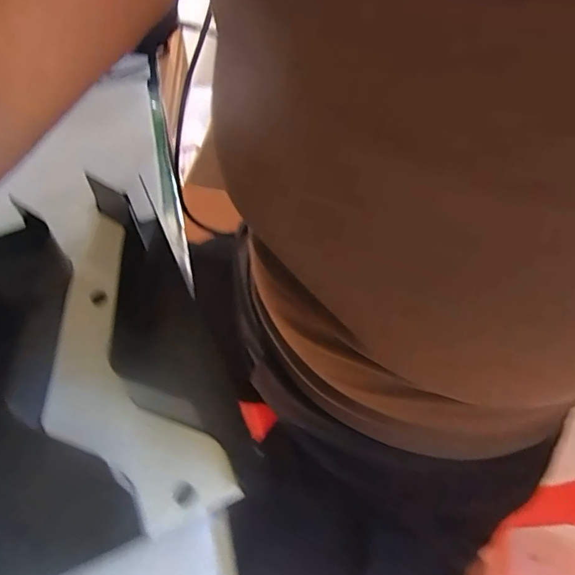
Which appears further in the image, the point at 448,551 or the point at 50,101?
the point at 448,551

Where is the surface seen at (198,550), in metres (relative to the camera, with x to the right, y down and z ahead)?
(-0.047, 0.137, 0.260)

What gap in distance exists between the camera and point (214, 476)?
274 millimetres

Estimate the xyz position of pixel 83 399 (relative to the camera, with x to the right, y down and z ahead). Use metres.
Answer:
(-0.127, 0.069, 0.296)

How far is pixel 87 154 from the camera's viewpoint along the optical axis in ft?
1.284

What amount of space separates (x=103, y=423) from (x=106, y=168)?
21.8 centimetres

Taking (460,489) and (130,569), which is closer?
(130,569)

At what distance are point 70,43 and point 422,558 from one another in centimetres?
41.9

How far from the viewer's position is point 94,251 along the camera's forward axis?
349mm

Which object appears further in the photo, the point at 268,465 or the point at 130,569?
the point at 268,465

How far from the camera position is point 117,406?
294 millimetres

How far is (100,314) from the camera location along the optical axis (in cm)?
33.2

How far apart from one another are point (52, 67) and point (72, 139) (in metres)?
0.137

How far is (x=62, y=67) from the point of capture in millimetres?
263

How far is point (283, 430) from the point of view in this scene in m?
0.380

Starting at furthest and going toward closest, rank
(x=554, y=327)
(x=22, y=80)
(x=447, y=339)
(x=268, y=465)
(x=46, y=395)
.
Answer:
(x=268, y=465) → (x=46, y=395) → (x=22, y=80) → (x=447, y=339) → (x=554, y=327)

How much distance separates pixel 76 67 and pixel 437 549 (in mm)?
413

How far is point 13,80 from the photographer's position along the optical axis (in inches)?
10.34

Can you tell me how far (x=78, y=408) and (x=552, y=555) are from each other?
895 mm

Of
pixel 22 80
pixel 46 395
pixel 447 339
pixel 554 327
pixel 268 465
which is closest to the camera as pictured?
pixel 554 327

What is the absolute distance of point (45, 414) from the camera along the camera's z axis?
28.8 cm

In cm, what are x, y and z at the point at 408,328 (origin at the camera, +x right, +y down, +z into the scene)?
(6.0, 2.0, 24.7)

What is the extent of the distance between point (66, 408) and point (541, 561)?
894mm
